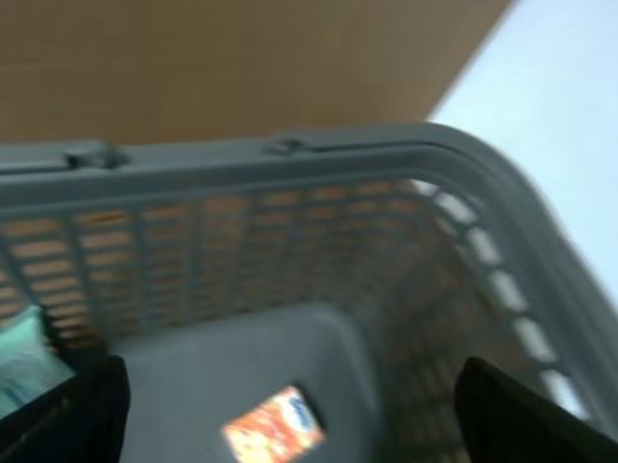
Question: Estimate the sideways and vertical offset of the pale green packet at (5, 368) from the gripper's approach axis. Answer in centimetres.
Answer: left by 19.7; down by 13.8

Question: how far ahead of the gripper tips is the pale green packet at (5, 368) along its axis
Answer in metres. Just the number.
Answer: 0.144

